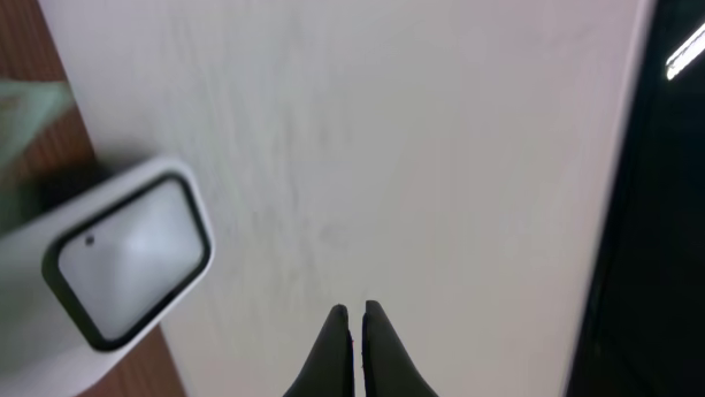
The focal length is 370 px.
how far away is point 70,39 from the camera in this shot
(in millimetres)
about 223mm
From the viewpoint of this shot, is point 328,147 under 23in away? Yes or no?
yes
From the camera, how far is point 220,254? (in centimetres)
about 28.3cm
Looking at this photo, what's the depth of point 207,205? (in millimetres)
about 265mm
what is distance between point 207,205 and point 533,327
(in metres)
about 0.264m
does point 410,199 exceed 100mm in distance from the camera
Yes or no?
yes
